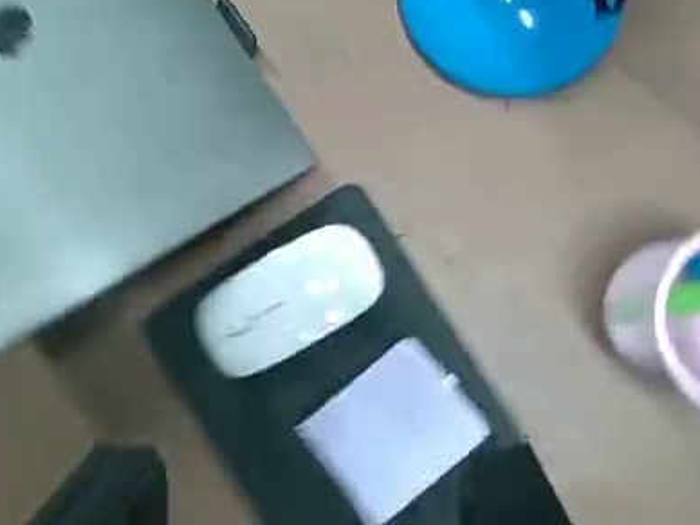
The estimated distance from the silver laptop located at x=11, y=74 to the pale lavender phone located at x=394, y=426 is 28.6 cm.
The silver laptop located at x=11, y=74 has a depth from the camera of 37.2 cm.
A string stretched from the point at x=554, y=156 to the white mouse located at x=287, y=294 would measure 17.9 cm.
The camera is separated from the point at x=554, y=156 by 41.6 cm.
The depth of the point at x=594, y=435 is 40.4 cm.
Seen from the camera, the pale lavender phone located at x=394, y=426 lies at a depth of 40.2 cm.
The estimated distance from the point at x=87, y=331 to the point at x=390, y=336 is 18.3 cm.
